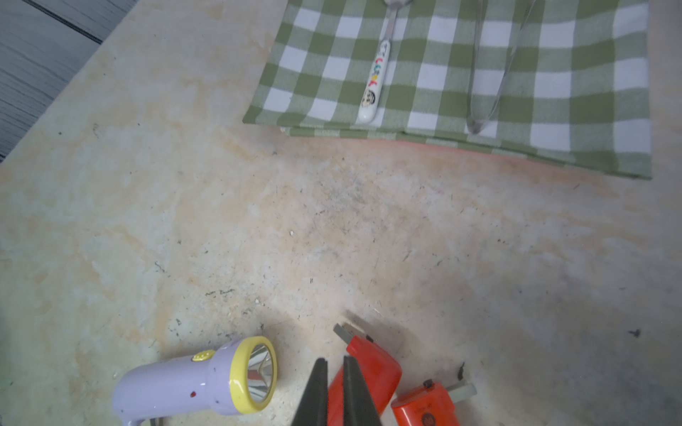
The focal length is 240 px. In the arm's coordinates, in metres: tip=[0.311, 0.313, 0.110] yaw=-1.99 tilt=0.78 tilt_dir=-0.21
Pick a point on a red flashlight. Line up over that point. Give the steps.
Red flashlight: pixel (372, 372)
Spot straight below the gripper: (359, 339)
Gap right in the image ≈ 0.009 m
Gap up in the image ≈ -0.018 m
Image right, in the arm's axes = (cos(yaw), sin(yaw)) = (cos(-1.99), sin(-1.99)) = (-0.407, -0.913)
Image up, in the arm's axes = (-sin(yaw), cos(yaw)) = (0.913, -0.407)
Move = gap right · image right + gap up · image up = 0.009 · (-0.407, -0.913) + (-0.018) · (0.913, -0.407) = (-0.020, -0.001) m
Goal = tip + move = (0.311, 0.313) + (-0.020, -0.001) = (0.291, 0.312) m
Distance to move = √((-0.020)² + (-0.001)²) = 0.02002 m
Lined up already (within 0.02 m)? 0.02002 ≥ 0.02, so no
